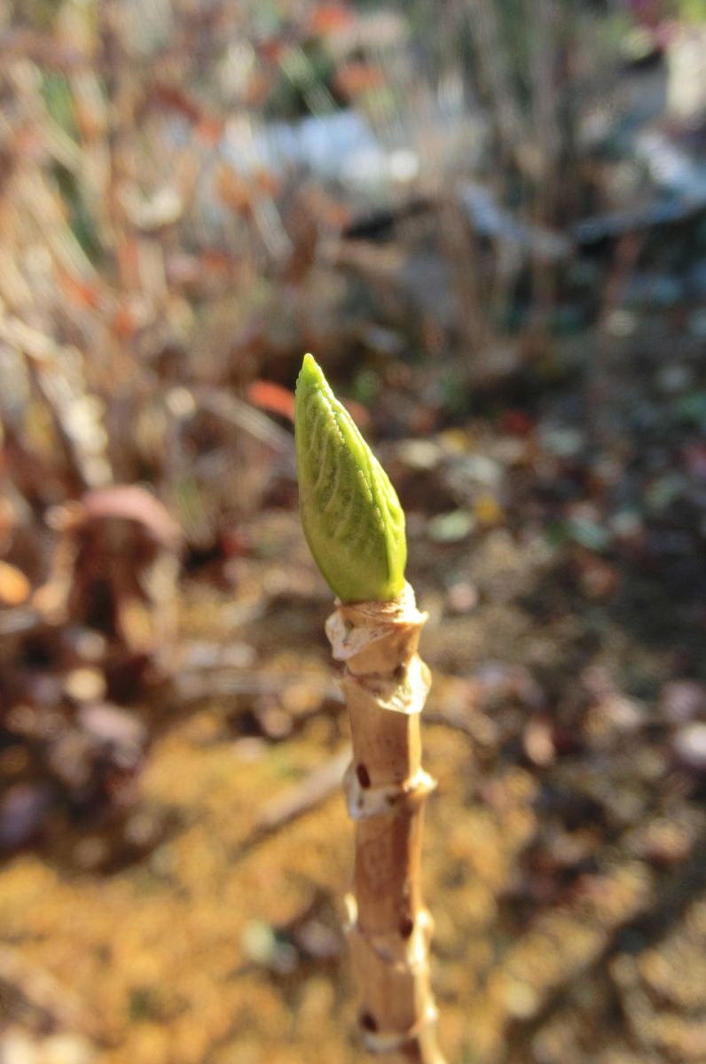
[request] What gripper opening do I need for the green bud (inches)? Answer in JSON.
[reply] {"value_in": 0.4}
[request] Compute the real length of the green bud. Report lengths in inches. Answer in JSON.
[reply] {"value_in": 1.1}
